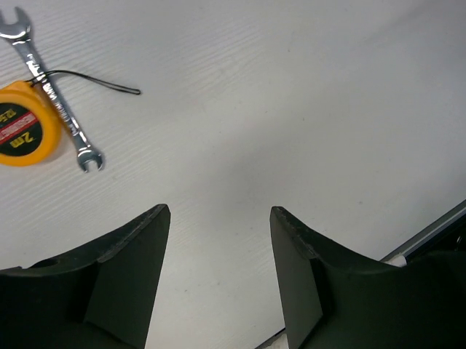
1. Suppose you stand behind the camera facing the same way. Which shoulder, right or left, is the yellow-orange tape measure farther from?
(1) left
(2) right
(2)
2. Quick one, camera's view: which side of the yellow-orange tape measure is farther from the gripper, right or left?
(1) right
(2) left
(2)
